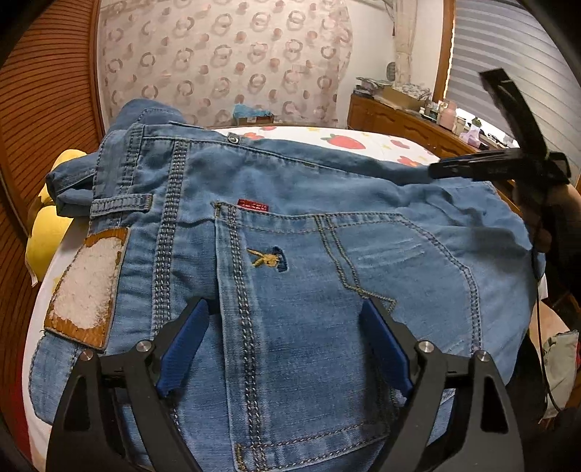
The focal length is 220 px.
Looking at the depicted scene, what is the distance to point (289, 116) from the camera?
5.826ft

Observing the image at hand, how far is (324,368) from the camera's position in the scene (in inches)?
3.43

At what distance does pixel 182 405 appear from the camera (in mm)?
65

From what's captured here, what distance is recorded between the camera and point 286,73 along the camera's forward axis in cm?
150.5

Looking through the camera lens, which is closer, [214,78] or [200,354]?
[200,354]

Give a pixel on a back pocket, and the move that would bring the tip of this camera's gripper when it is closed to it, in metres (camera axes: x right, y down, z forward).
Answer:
(327, 276), offset (0.023, -0.018, -0.013)

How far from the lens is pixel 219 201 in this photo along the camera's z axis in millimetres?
130

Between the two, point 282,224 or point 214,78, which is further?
point 214,78

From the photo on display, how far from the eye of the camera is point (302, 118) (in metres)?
1.808

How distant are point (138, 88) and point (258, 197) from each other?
1.984 m

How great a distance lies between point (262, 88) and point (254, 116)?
0.299 meters

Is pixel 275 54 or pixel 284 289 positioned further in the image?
pixel 275 54

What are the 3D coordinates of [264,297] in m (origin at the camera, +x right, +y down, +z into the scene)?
(-0.009, 0.025, 0.103)

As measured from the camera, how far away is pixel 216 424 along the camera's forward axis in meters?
0.063

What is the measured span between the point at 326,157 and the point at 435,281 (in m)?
0.133

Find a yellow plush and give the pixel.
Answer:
[47, 232]

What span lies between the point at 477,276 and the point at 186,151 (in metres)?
0.222

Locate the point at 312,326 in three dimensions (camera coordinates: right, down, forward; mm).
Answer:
(13, 38, 99)

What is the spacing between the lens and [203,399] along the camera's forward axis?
6.9cm
